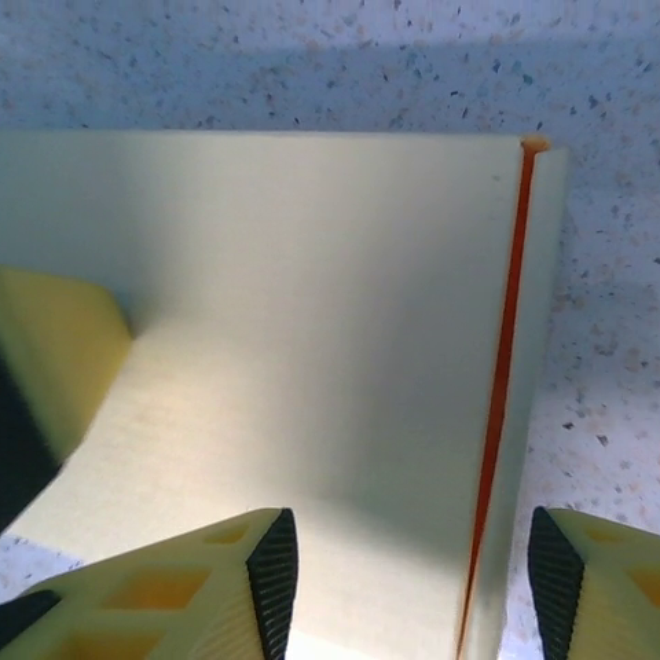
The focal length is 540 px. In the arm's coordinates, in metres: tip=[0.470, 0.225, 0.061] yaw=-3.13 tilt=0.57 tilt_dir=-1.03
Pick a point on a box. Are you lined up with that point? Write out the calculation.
Box: pixel (308, 303)
Where the gripper would land: (427, 519)
Error right in the image ~ -0.024 m
Error up in the image ~ 0.042 m
Image right, in the arm's axes = (cos(yaw), sin(yaw)) = (cos(-3.13), sin(-3.13)) = (-1.000, -0.012)
Image up, in the arm's axes = (-sin(yaw), cos(yaw)) = (0.012, -1.000)
Move = error right * image right + error up * image up = -0.024 * (-1.000, -0.012) + 0.042 * (0.012, -1.000) = (0.025, -0.042) m
New position = tip + move = (0.470, 0.225) + (0.025, -0.042) = (0.495, 0.183) m
Distance to move = sqrt(0.025**2 + (-0.042)**2) = 0.049 m
Lined up (within 0.02 m)? 0.049 >= 0.02, so no
